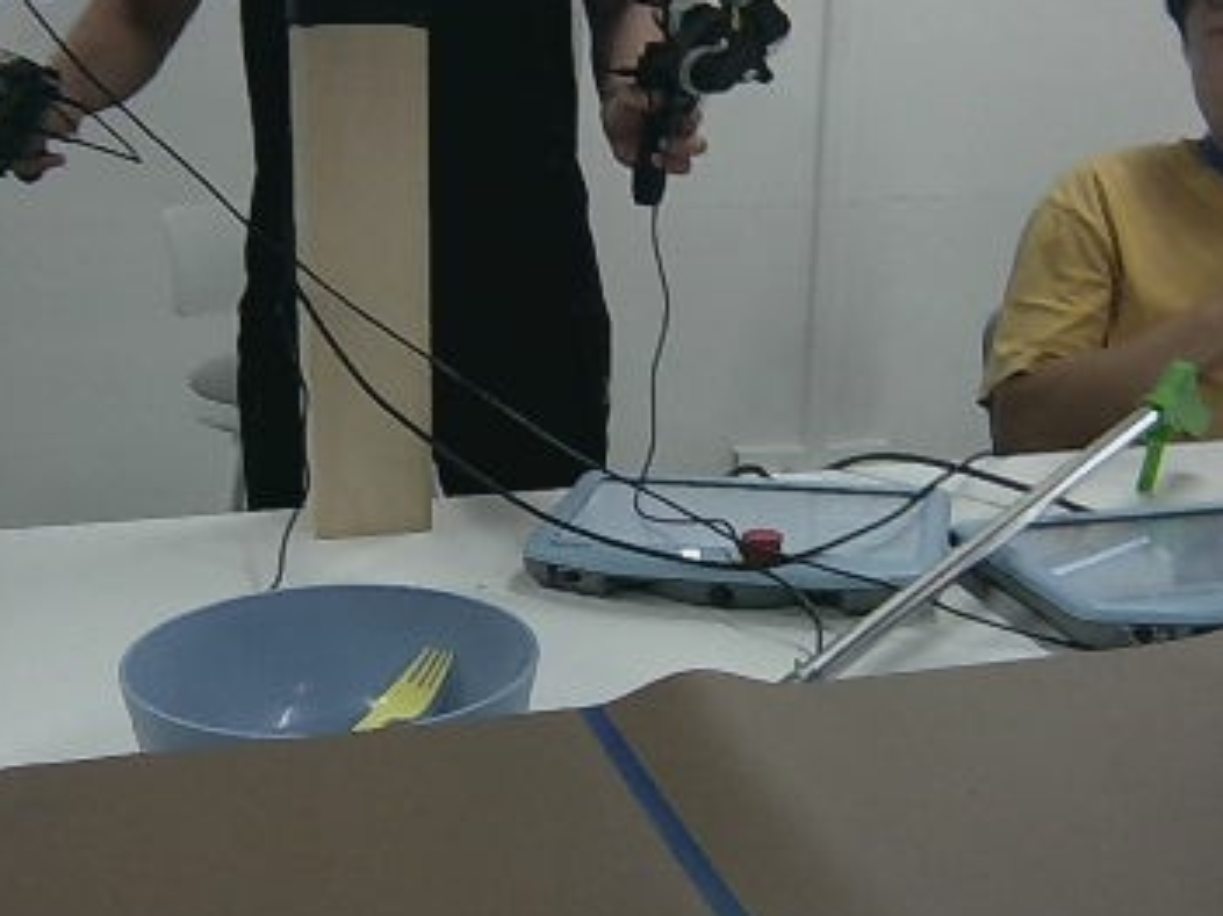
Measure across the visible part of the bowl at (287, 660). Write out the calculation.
Real size ≈ 19.5 cm
Opposite edges: (123, 682), (535, 636)
Size in pixels = √((535 − 123)² + (682 − 636)²) = 415 px
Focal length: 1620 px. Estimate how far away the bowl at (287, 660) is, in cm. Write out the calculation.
Depth = focal length × real size ÷ size in pixels = 1620 × 19.5 ÷ 415 = 76.1 cm
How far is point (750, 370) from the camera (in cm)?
271.2
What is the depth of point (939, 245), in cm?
275.0
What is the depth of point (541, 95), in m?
1.486
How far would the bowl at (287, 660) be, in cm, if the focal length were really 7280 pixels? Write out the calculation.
Depth = focal length × real size ÷ size in pixels = 7280 × 19.5 ÷ 415 = 342.1 cm
